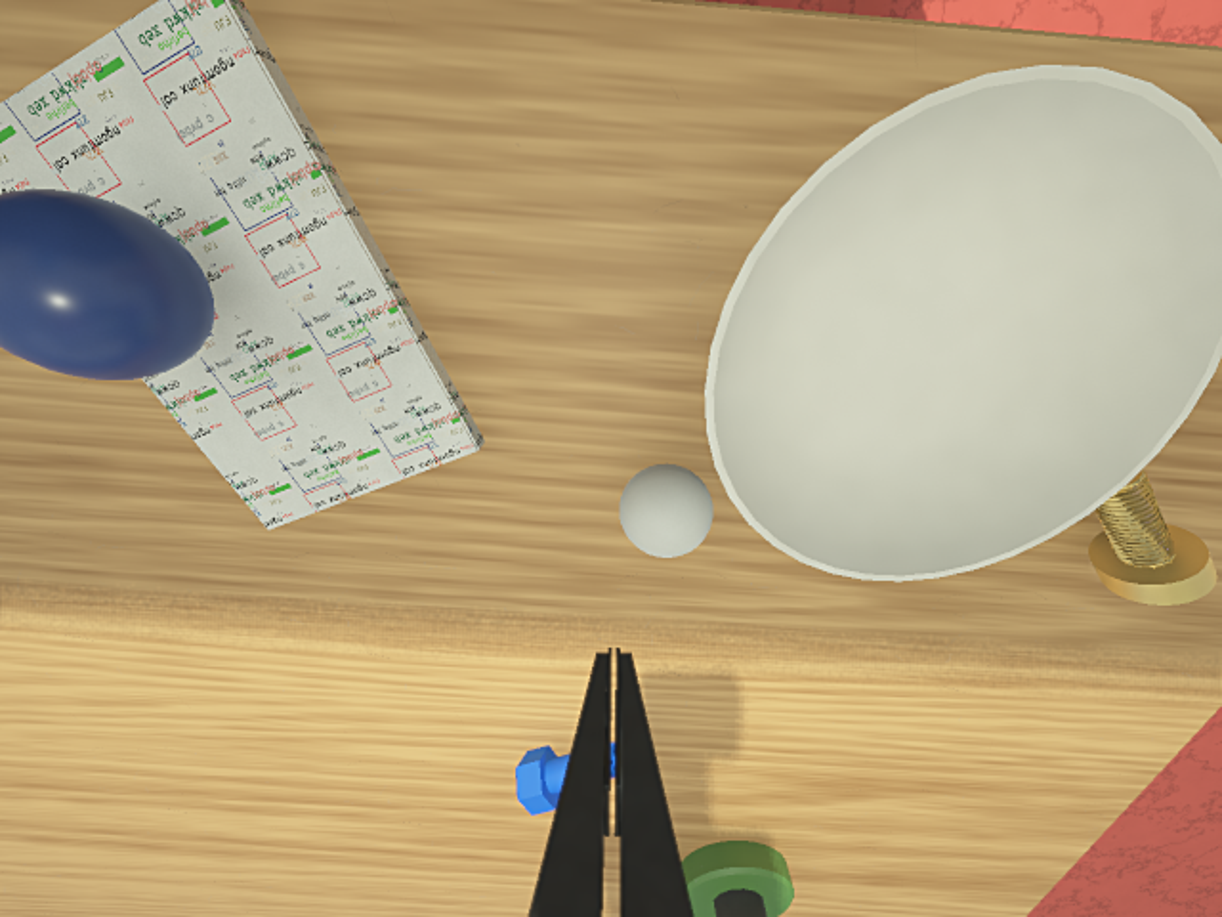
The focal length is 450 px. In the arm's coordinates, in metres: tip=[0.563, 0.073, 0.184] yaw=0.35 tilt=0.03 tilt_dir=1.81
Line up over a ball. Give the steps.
Ball: pixel (665, 511)
Where the gripper would land: (615, 473)
Offset right in the picture: about 0.021 m
Offset up in the picture: about 0.003 m
Picture right, in the arm's axes = (cos(yaw), sin(yaw)) = (cos(0.35), sin(0.35)) = (0.939, 0.343)
Picture up, in the arm's axes = (-sin(yaw), cos(yaw)) = (-0.343, 0.939)
Move = offset right * picture right + offset up * picture up = 0.021 * (0.939, 0.343) + 0.003 * (-0.343, 0.939) = (0.019, 0.010) m
Target = tip + move = (0.563, 0.073) + (0.019, 0.010) = (0.582, 0.083) m
Distance to move = sqrt(0.019^2 + 0.010^2) = 0.021 m
Lined up already (within 0.02 m)? 0.021 >= 0.02, so no
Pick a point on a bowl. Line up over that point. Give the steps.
Bowl: pixel (972, 323)
Where the gripper would land: (615, 473)
Offset right in the picture: about 0.150 m
Offset up in the picture: about 0.074 m
Picture right, in the arm's axes = (cos(yaw), sin(yaw)) = (cos(0.35), sin(0.35)) = (0.939, 0.343)
Picture up, in the arm's axes = (-sin(yaw), cos(yaw)) = (-0.343, 0.939)
Move = offset right * picture right + offset up * picture up = 0.150 * (0.939, 0.343) + 0.074 * (-0.343, 0.939) = (0.115, 0.121) m
Target = tip + move = (0.563, 0.073) + (0.115, 0.121) = (0.678, 0.194) m
Distance to move = sqrt(0.115^2 + 0.121^2) = 0.167 m
Lined up already (within 0.02 m)? 0.167 >= 0.02, so no
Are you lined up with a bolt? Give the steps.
Bolt: pixel (543, 778)
Where the gripper would land: (615, 473)
Offset right in the picture: about -0.044 m
Offset up in the picture: about -0.208 m
Picture right, in the arm's axes = (cos(yaw), sin(yaw)) = (cos(0.35), sin(0.35)) = (0.939, 0.343)
Picture up, in the arm's axes = (-sin(yaw), cos(yaw)) = (-0.343, 0.939)
Move = offset right * picture right + offset up * picture up = -0.044 * (0.939, 0.343) + (-0.208) * (-0.343, 0.939) = (0.030, -0.210) m
Target = tip + move = (0.563, 0.073) + (0.030, -0.210) = (0.593, -0.137) m
Distance to move = sqrt(0.030^2 + (-0.210)^2) = 0.212 m
Lined up (within 0.02 m)? 0.212 >= 0.02, so no
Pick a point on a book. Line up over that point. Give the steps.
Book: pixel (272, 247)
Where the gripper would land: (615, 473)
Offset right in the picture: about -0.133 m
Offset up in the picture: about 0.101 m
Picture right, in the arm's axes = (cos(yaw), sin(yaw)) = (cos(0.35), sin(0.35)) = (0.939, 0.343)
Picture up, in the arm's axes = (-sin(yaw), cos(yaw)) = (-0.343, 0.939)
Move = offset right * picture right + offset up * picture up = -0.133 * (0.939, 0.343) + 0.101 * (-0.343, 0.939) = (-0.160, 0.049) m
Target = tip + move = (0.563, 0.073) + (-0.160, 0.049) = (0.403, 0.122) m
Distance to move = sqrt((-0.160)^2 + 0.049^2) = 0.167 m
Lined up already (within 0.02 m)? 0.167 >= 0.02, so no
